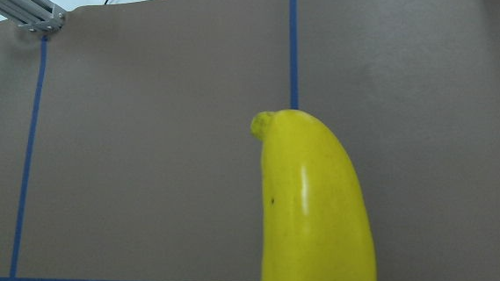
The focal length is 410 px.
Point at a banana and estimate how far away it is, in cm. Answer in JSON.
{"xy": [319, 272], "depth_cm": 14.0}
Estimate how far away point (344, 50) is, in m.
0.516
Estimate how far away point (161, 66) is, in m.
0.577
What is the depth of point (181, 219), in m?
0.509
